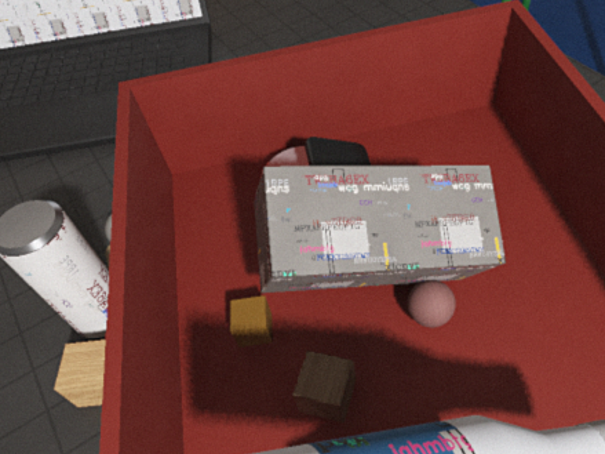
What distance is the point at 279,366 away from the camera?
0.449m

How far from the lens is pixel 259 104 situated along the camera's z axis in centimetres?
56.5

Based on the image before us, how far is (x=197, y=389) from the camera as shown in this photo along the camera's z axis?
1.466ft

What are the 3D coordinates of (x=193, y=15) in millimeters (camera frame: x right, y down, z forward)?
(-153, -298, 790)

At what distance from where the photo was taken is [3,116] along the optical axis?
2.345 feet

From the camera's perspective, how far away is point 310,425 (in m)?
0.413

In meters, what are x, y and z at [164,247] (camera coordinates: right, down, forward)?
(-0.127, 0.019, 0.508)

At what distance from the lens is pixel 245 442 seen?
413 millimetres

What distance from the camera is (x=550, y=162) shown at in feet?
1.680

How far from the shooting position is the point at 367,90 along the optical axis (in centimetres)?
57.3

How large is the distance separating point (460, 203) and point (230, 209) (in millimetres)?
258
